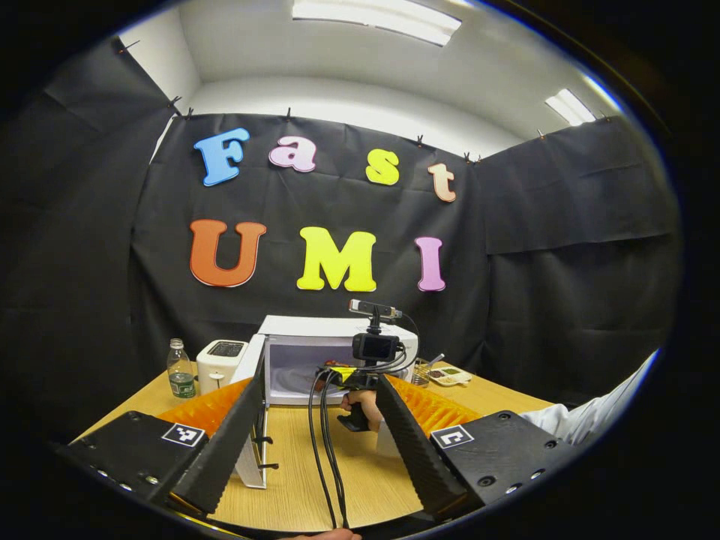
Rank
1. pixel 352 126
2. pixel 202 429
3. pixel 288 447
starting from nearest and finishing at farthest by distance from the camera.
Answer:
pixel 202 429, pixel 288 447, pixel 352 126

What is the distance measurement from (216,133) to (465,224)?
1.393 m

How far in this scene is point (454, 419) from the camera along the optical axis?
0.273 ft

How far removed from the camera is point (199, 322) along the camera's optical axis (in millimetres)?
726

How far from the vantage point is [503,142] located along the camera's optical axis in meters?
1.673

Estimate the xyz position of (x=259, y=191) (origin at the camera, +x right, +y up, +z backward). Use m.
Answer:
(-0.409, 0.378, -0.891)

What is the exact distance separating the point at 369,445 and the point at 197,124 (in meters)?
1.536

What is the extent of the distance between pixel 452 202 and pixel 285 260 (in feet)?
3.162

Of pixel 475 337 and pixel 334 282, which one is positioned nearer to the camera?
pixel 334 282

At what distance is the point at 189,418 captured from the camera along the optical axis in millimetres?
65

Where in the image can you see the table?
(292, 487)

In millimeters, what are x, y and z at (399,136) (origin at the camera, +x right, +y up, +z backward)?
(260, 888, -1198)

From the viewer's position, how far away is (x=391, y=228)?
110.8 centimetres

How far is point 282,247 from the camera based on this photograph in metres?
0.904

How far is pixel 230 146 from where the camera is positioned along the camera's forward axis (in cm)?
84.1

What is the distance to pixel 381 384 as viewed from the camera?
13.8cm

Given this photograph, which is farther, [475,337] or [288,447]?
[475,337]

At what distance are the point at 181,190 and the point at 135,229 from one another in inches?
10.64
